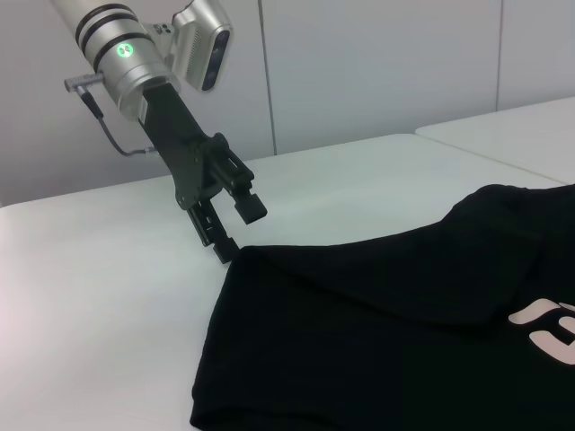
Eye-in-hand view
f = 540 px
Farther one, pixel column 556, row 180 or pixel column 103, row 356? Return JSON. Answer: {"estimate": "pixel column 556, row 180"}
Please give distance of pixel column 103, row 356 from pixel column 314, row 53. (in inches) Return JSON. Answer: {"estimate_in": 22.1}
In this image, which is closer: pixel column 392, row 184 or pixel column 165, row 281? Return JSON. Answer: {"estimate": "pixel column 165, row 281"}
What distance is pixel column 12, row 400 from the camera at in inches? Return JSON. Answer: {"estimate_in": 12.8}
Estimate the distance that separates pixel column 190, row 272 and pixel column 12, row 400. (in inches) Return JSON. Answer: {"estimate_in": 6.7}
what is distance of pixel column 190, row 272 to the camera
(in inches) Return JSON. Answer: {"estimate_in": 18.2}
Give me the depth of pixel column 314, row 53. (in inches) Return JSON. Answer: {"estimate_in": 31.1}
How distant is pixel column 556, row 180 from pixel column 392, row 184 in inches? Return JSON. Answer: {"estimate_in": 6.8}
